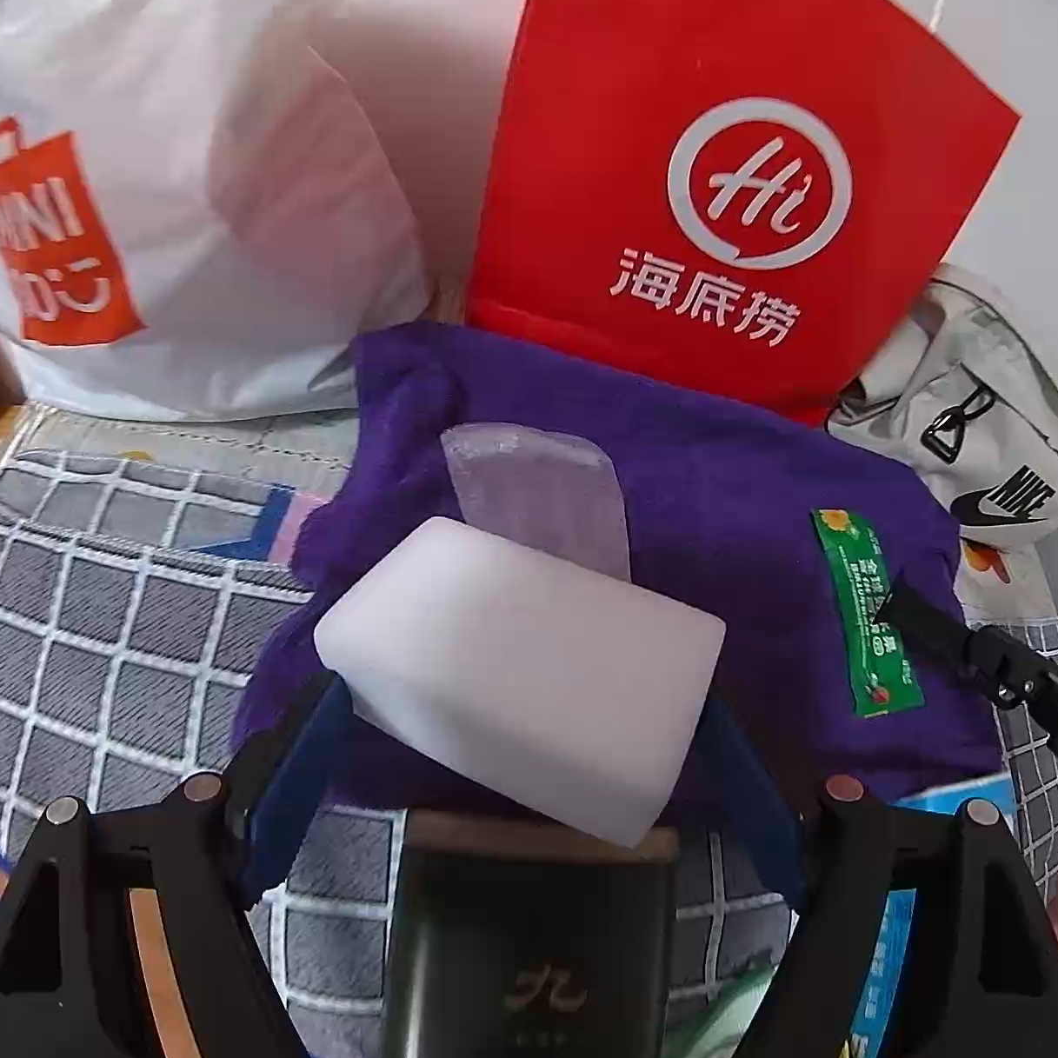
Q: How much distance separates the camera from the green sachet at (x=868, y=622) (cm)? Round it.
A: 25 cm.
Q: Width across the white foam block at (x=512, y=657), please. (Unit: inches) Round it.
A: 2 in.
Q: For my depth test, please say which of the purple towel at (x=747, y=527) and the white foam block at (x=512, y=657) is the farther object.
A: The purple towel.
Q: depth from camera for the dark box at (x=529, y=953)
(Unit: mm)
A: 107 mm.
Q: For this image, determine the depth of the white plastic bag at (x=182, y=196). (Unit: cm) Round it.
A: 11 cm.
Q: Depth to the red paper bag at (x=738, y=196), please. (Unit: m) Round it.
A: 0.18 m.
